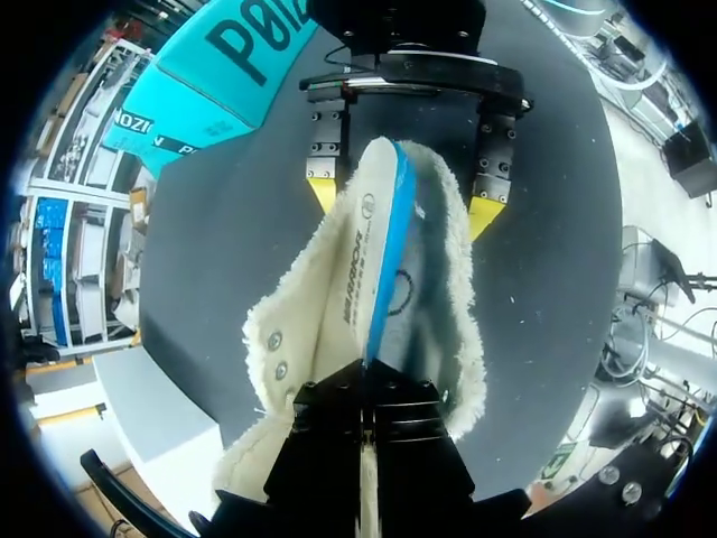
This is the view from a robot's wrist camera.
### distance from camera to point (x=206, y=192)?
27.0 centimeters from the camera.

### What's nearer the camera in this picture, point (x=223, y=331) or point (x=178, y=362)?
Point (x=223, y=331) is nearer the lens.

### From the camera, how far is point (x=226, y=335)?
Roughly 23.8 centimeters from the viewpoint.

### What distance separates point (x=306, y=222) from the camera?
Somewhere near 20.7 centimeters.

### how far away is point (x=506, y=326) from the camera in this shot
It's roughly 14.6 centimeters from the lens.

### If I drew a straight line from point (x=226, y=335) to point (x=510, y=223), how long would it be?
Roughly 30.3 centimeters in a straight line.

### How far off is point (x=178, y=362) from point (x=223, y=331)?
About 16.6 centimeters apart.

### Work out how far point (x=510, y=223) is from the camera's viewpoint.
Point (x=510, y=223) sits about 15.0 centimeters away.

